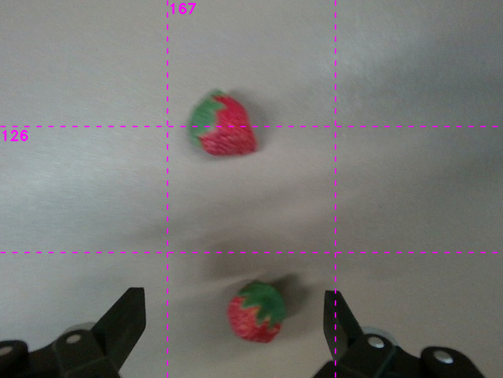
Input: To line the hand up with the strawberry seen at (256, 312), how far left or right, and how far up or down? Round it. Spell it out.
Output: one centimetre right / zero centimetres down
